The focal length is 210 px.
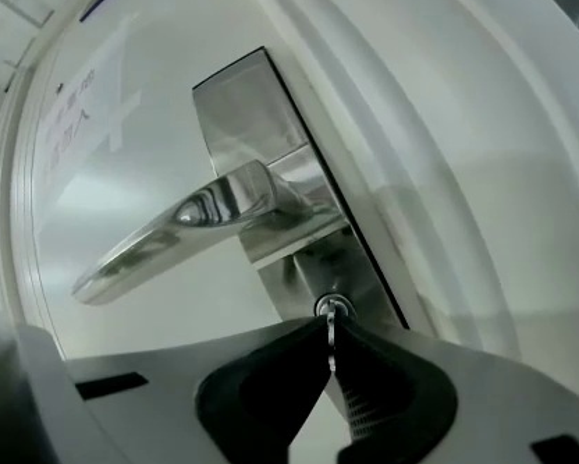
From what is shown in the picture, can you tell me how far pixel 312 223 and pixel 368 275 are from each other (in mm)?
44

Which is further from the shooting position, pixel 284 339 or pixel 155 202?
pixel 155 202

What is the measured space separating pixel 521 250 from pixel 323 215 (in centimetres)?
10.6

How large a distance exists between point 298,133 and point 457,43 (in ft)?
0.35

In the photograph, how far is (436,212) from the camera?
0.08 metres

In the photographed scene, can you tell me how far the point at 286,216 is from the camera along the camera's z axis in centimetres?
11.8

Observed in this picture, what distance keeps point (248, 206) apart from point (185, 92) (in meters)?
0.16

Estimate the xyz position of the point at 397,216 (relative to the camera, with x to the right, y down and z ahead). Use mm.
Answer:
(54, -7, 95)

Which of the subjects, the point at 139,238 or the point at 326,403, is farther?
the point at 326,403

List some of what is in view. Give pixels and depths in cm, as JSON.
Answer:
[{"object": "lock", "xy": [333, 307], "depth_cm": 11.8}, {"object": "handle", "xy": [163, 232], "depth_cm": 7.6}]

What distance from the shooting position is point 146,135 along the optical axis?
6.81 inches

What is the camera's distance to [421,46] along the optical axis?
0.07 metres

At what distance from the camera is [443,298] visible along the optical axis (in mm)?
86

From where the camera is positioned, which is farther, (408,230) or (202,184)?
(202,184)

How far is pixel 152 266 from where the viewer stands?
0.301 ft

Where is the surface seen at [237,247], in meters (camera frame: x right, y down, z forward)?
(-0.037, 0.011, 0.148)

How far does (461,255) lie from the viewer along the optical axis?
0.08m

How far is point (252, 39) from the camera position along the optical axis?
14.1cm
